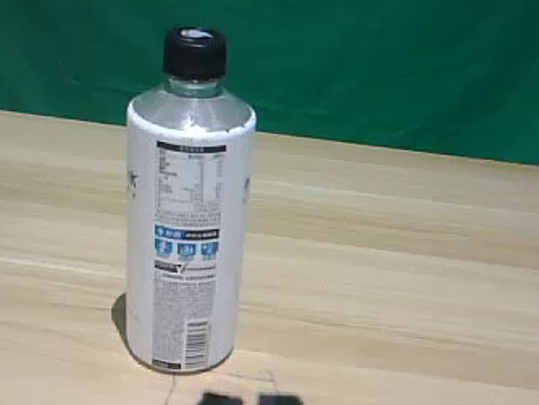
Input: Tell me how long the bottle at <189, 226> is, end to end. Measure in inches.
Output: around 7.5 inches
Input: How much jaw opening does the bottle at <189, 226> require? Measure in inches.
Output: Approximately 2.4 inches.
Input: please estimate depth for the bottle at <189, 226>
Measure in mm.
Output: Looks like 401 millimetres.
